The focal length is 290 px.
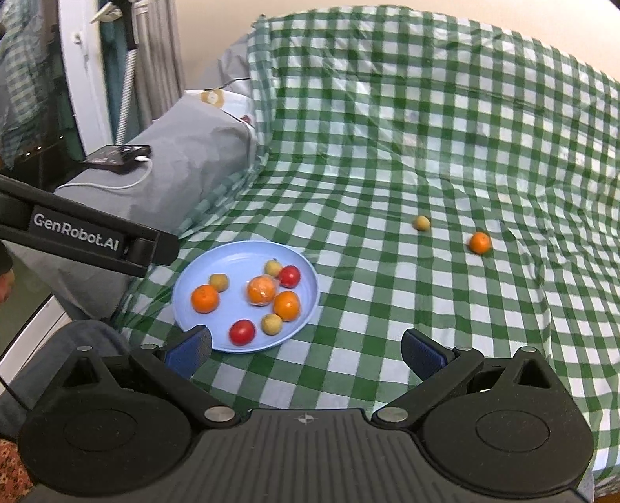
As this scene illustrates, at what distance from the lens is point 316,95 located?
25.76 inches

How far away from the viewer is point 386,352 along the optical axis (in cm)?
32.7

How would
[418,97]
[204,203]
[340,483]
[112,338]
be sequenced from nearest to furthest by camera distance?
[340,483] < [112,338] < [204,203] < [418,97]

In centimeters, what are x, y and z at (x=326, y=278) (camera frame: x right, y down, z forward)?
(2.4, 3.9, 42.8)

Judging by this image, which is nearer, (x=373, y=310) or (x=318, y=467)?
(x=318, y=467)

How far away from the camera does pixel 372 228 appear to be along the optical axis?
521 mm

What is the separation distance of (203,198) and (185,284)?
208mm

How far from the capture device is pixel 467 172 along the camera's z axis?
617mm

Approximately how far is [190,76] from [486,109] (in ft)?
3.38

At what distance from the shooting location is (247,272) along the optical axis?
1.395ft

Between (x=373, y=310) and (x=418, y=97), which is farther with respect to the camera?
(x=418, y=97)

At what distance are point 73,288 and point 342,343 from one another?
14.13 inches

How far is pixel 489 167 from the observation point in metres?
0.60

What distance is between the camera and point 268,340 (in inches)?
13.24

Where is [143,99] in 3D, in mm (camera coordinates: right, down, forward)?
(-568, -527, 792)

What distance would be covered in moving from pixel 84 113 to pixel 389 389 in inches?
50.79

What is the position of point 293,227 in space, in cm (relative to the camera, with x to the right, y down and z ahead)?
(-2.9, -4.3, 51.5)

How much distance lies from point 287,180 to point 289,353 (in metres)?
0.43

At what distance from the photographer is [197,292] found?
0.36m

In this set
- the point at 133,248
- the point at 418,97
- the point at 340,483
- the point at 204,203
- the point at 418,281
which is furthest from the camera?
the point at 418,97

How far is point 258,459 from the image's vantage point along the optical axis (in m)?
0.04

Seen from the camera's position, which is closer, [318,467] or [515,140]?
[318,467]

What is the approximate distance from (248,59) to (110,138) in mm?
674
